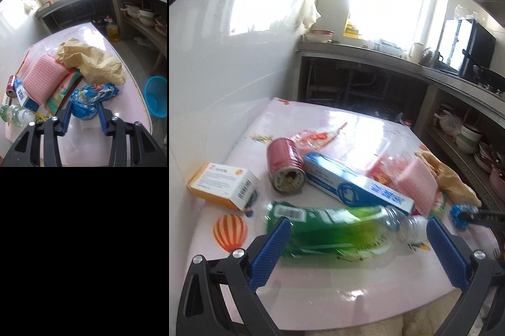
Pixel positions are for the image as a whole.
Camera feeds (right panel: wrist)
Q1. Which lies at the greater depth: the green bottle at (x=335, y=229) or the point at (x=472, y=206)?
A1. the point at (x=472, y=206)

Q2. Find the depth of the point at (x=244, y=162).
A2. 33.2 centimeters

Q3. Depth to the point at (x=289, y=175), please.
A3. 26.3 centimeters

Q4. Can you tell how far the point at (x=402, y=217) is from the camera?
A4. 19.9 centimeters

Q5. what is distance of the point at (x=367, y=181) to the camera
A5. 26.9 centimeters

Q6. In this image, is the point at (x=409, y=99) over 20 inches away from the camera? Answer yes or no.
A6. yes

